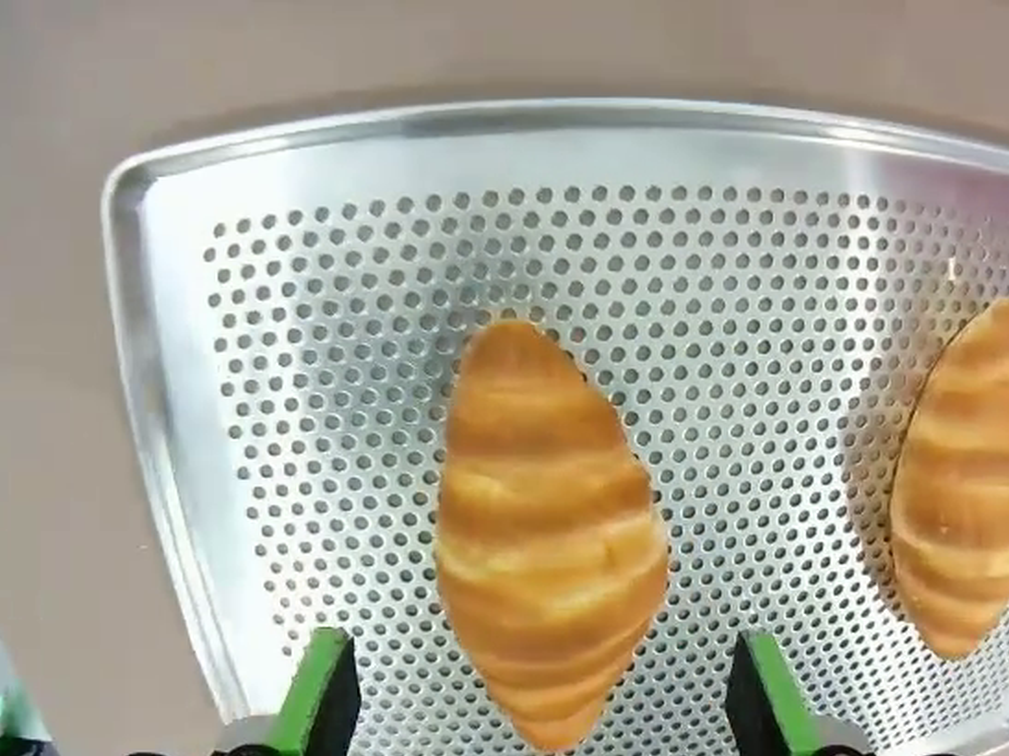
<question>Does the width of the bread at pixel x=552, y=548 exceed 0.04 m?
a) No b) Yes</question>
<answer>b)</answer>
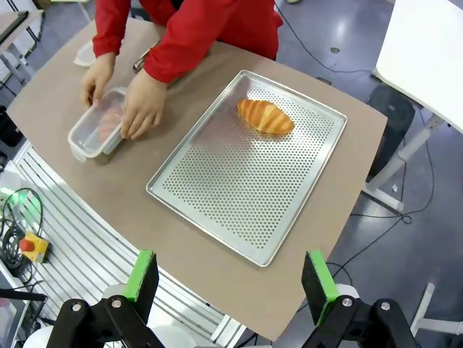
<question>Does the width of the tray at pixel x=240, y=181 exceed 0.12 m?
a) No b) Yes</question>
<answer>b)</answer>
